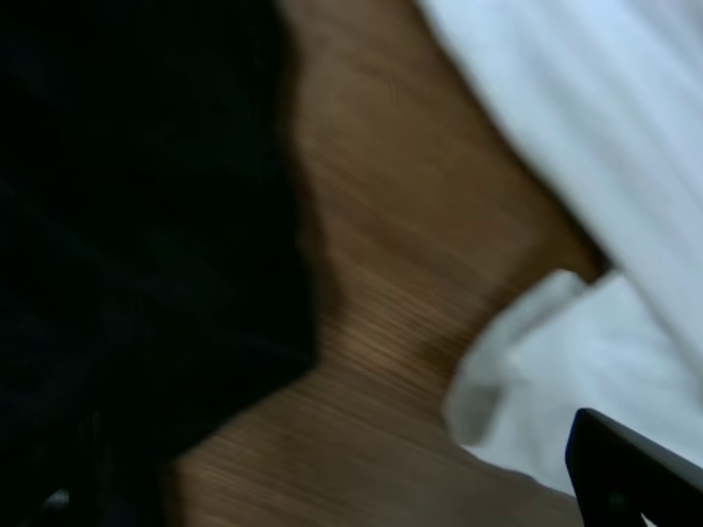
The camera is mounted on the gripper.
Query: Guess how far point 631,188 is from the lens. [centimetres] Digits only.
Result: 17.0
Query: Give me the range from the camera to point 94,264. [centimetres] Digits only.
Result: 16.6
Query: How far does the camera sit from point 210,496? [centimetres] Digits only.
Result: 19.9
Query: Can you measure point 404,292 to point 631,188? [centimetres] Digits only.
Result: 9.0
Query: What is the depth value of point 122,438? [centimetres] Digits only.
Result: 18.3
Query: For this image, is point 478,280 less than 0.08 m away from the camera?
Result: no
